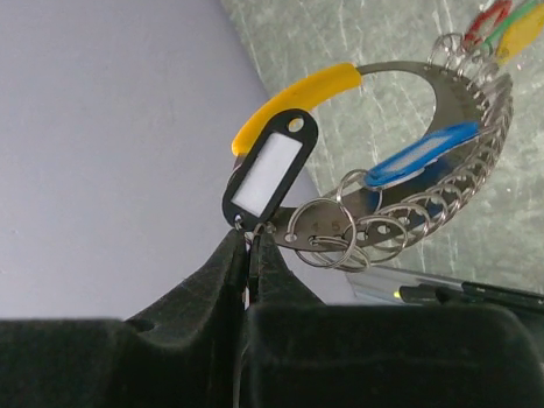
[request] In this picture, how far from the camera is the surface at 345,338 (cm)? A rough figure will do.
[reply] 4 cm
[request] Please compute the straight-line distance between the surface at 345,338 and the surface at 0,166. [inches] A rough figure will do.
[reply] 27 in
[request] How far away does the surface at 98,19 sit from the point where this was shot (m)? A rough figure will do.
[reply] 0.66 m
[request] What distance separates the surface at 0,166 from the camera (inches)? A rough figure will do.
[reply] 24 in
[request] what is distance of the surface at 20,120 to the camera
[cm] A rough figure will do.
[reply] 62 cm
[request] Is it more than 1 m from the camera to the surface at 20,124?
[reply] no
